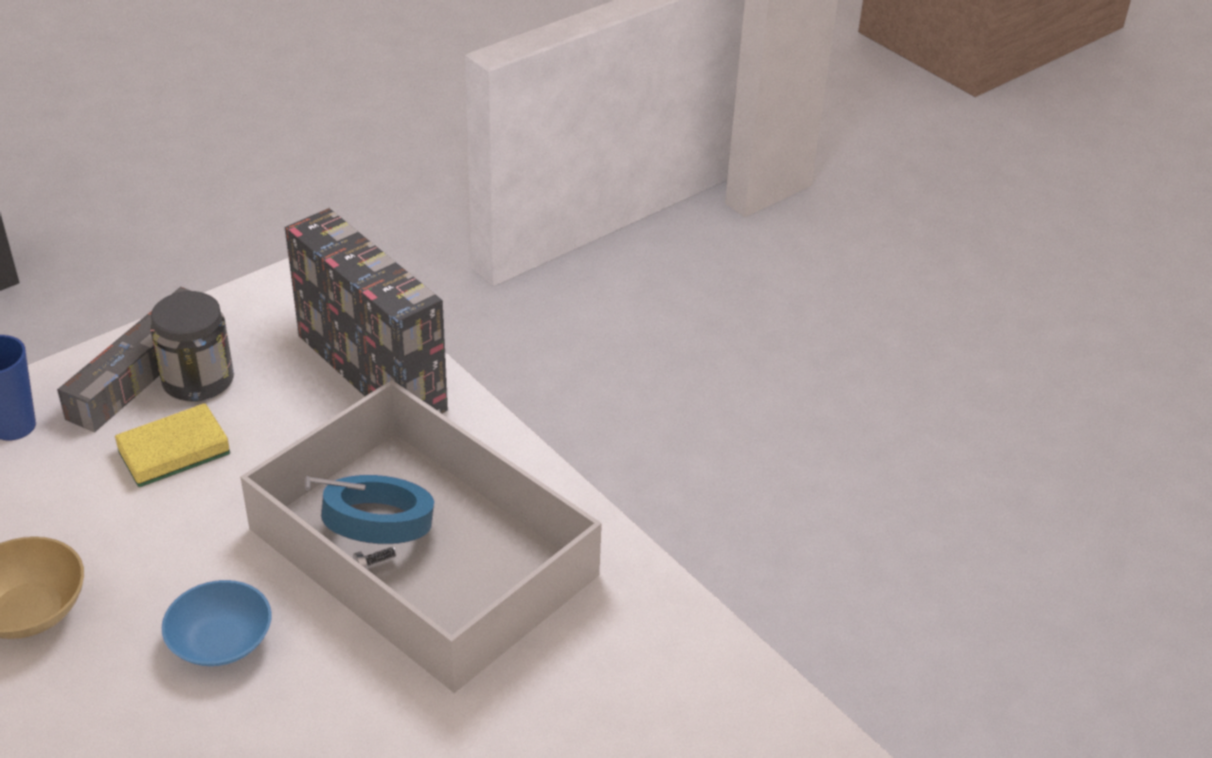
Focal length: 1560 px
Euclidean distance the sponge at (x=172, y=444) to the bolt at (x=374, y=556) ... 0.27 metres.
Euclidean distance the spot at (x=989, y=488) to the box at (x=365, y=311) ... 1.26 metres.
Euclidean distance the spot at (x=386, y=414) to the spot at (x=1048, y=653) ... 1.12 metres.
Euclidean distance the spot at (x=487, y=610) to the spot at (x=55, y=439) ... 0.57 metres.
Euclidean distance the spot at (x=1188, y=746) to the spot at (x=256, y=564) ... 1.34 metres.
the bolt at (x=374, y=556) camera range ... 1.54 metres.
farther of the spot at (x=989, y=488) and the box at (x=365, y=311) ... The spot at (x=989, y=488).
